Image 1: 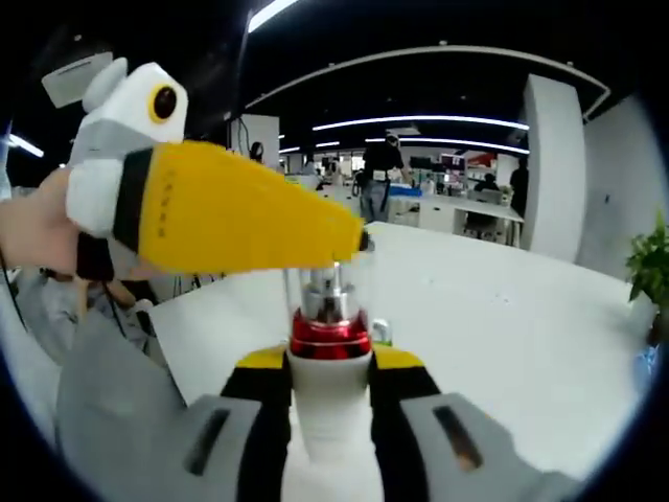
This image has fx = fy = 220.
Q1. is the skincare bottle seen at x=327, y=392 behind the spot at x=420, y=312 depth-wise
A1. no

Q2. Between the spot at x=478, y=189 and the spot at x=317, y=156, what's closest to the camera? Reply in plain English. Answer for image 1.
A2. The spot at x=478, y=189 is closer to the camera.

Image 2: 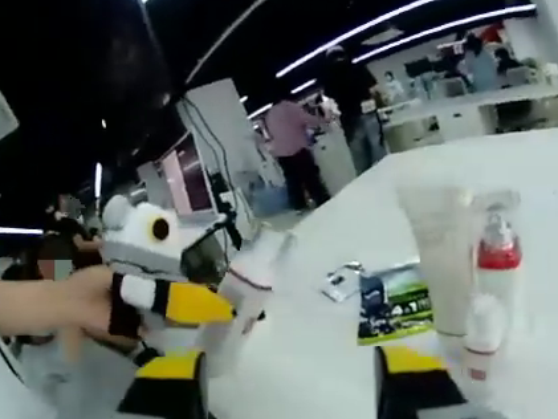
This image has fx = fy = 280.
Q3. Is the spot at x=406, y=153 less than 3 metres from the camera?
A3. yes

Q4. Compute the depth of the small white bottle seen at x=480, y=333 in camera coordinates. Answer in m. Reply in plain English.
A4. It's about 0.14 metres away.

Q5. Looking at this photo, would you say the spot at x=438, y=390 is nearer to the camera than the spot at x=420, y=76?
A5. yes

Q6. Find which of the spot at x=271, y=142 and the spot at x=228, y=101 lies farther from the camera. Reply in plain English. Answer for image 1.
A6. That would be the spot at x=271, y=142.

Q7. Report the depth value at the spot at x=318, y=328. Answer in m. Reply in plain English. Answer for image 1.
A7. The spot at x=318, y=328 sits about 0.09 metres away.

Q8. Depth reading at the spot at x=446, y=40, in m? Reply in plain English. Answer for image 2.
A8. Roughly 3.87 metres from the viewpoint.

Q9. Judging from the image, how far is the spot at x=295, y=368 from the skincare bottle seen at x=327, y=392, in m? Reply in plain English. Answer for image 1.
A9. It comes to 0.02 metres.

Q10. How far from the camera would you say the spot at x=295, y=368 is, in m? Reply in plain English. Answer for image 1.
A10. Around 0.09 metres.

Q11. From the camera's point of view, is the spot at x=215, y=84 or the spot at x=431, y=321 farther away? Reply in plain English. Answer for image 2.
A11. The spot at x=215, y=84 is further.

